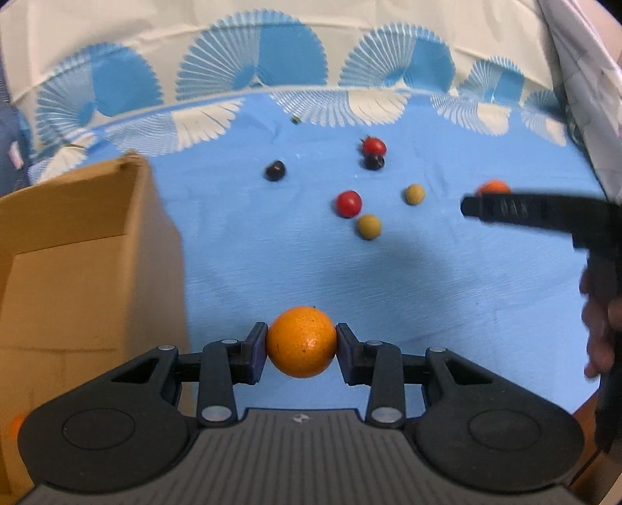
(1) Need the closer of pixel (x=268, y=267) and pixel (x=368, y=56) to the camera.
Solution: Between pixel (x=368, y=56) and pixel (x=268, y=267), the nearer to the camera turns out to be pixel (x=268, y=267).
(2) Report the depth value at pixel (x=350, y=312). Roughly is fine.
Solution: The z-distance from the camera to pixel (x=350, y=312) is 283 millimetres.
(3) What's the depth to pixel (x=351, y=179)? Roughly is fine.
Solution: The depth of pixel (x=351, y=179) is 369 millimetres.
(4) Which is closest to the camera between pixel (x=442, y=99) and pixel (x=115, y=179)?
Solution: Checking pixel (x=442, y=99) against pixel (x=115, y=179), the one with less depth is pixel (x=115, y=179).
(5) Guess how far pixel (x=406, y=94) is from the lens. Roughly is fine.
Solution: The camera sees pixel (x=406, y=94) at a depth of 484 millimetres.
